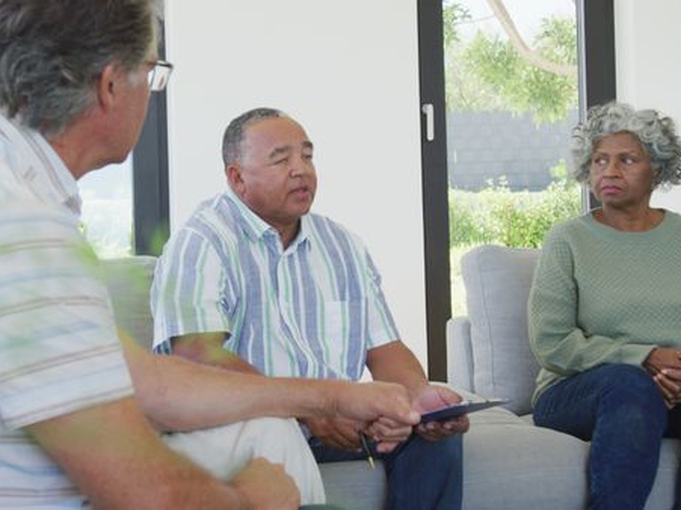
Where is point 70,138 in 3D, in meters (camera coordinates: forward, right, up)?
(1.00, -0.23, 0.10)

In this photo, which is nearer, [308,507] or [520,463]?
[308,507]

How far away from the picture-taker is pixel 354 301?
2.43 m

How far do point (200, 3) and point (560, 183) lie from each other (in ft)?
6.37

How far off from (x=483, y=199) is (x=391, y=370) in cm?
316

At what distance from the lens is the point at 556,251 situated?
115 inches

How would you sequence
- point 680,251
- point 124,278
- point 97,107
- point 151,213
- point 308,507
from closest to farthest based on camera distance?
1. point 124,278
2. point 97,107
3. point 308,507
4. point 680,251
5. point 151,213

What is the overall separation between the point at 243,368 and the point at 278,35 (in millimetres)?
3180

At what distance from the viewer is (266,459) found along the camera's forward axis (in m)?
1.25

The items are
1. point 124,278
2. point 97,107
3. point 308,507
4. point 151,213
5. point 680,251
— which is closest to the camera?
point 124,278

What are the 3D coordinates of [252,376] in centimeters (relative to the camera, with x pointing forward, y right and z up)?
(145, -11, -15)

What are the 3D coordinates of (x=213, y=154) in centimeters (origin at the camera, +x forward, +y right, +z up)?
(492, -54, 43)

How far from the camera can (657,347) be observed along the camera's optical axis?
275 cm

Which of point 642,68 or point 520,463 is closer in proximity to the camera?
point 520,463

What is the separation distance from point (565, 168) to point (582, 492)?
3261 millimetres

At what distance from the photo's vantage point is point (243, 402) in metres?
1.36

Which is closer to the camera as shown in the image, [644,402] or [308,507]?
[308,507]

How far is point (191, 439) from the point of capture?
1.25 m

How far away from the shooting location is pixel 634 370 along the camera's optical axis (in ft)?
8.66

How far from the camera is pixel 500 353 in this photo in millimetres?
3043

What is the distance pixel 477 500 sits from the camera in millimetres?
2431

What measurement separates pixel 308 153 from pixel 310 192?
100 mm

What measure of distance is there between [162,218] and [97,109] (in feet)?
12.5
